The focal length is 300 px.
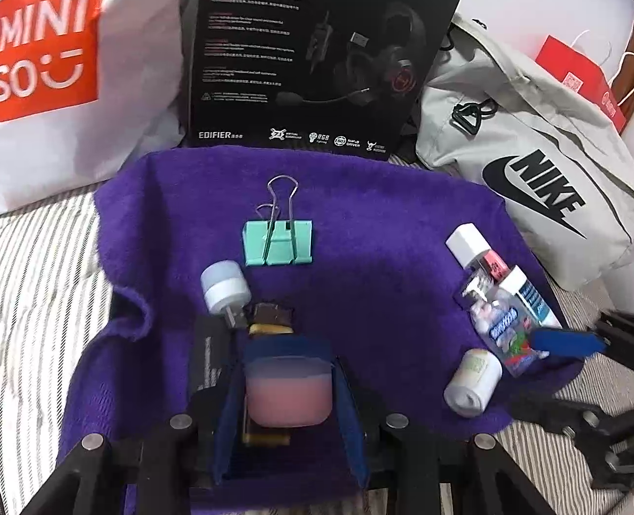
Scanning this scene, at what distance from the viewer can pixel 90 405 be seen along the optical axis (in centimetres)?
7.9

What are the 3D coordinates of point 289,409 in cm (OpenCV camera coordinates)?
(-0.9, 5.4, 9.7)

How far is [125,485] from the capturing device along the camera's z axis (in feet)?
0.169

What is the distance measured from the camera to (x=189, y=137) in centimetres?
23.6

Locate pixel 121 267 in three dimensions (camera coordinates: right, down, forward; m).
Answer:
(-0.092, 0.003, 0.121)

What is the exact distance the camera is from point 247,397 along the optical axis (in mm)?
102

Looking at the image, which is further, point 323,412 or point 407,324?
point 407,324

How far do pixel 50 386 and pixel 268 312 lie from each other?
13.4cm

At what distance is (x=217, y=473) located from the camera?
0.059m

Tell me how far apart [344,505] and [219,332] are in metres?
0.112

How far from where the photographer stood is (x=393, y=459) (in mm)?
65

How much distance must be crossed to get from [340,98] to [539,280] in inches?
9.63

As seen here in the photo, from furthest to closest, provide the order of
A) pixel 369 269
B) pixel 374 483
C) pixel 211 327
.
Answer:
pixel 369 269, pixel 211 327, pixel 374 483

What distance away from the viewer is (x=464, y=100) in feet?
0.853

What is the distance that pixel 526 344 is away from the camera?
6.56 inches

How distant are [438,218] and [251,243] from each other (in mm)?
180

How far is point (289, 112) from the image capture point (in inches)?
9.62

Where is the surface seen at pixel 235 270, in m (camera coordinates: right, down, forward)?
(-0.042, 0.006, 0.152)

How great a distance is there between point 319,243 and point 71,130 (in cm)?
18.7

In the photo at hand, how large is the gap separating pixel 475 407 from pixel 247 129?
0.273 m

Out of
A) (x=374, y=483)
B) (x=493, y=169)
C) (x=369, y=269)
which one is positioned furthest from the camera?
(x=493, y=169)

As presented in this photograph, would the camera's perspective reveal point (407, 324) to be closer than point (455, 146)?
Yes
